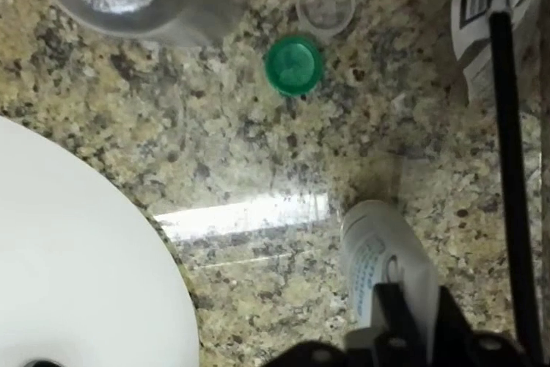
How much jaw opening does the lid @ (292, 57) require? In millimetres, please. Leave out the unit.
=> 31
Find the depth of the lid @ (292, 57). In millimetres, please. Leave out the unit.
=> 296
